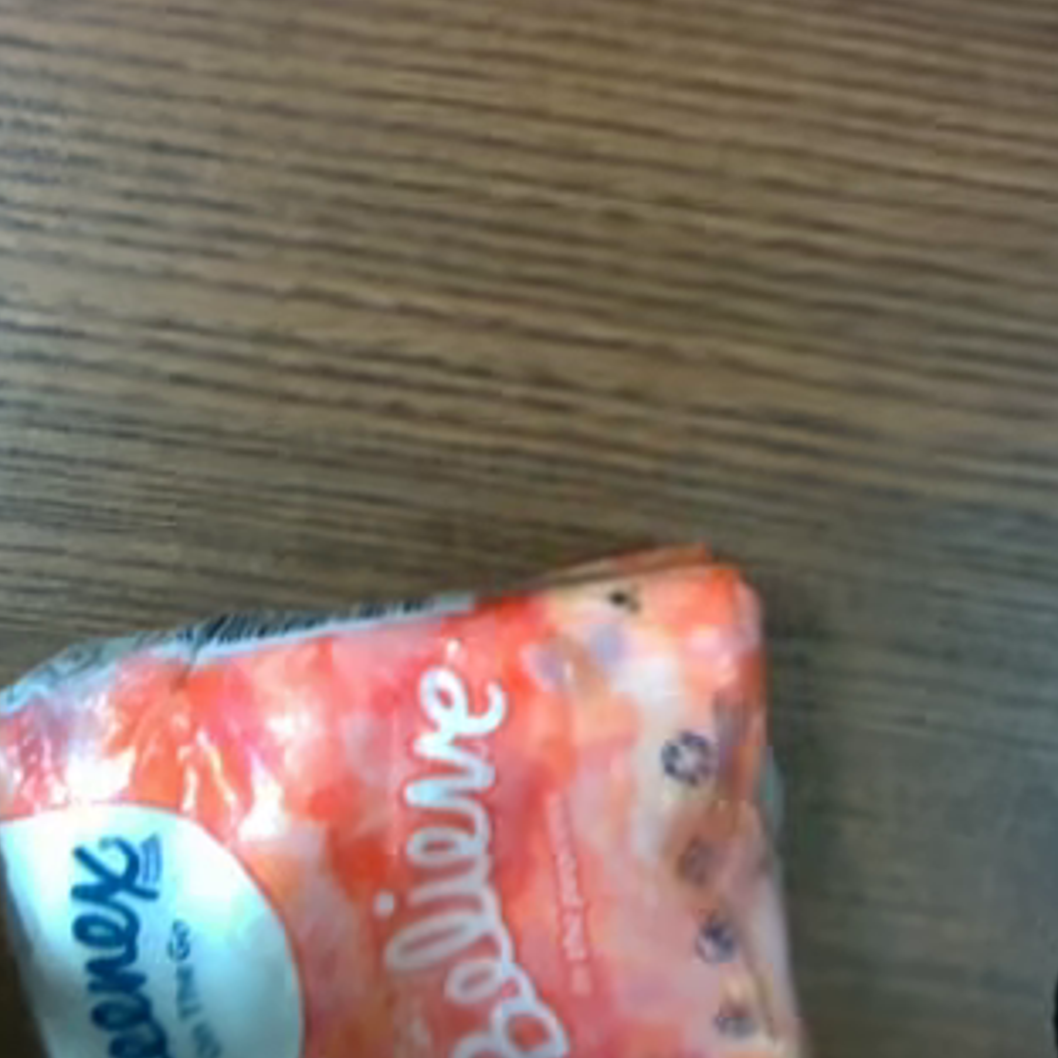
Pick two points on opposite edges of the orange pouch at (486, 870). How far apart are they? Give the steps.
True span ~ 6.9 cm
Edge pixels: (15, 941), (763, 829)
Apparent span = sqrt((763 - 15)**2 + (941 - 829)**2) = 756 px
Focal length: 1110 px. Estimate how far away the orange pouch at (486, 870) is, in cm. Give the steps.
Distance = focal length * true span / apparent span = 1110 * 6.9 / 756 = 10.1 cm
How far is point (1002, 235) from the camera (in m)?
0.127
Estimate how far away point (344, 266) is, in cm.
12.4
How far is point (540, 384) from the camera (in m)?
0.126
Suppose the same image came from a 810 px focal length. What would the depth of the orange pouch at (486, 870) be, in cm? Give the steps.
Distance = focal length * true span / apparent span = 810 * 6.9 / 756 = 7.4 cm
